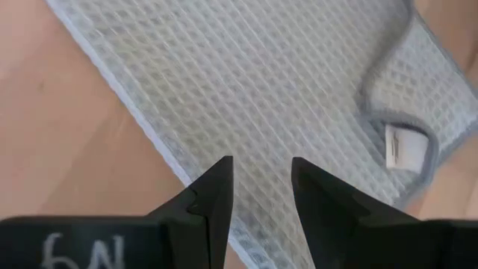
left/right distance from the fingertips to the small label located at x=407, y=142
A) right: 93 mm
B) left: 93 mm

A) right: 93 mm

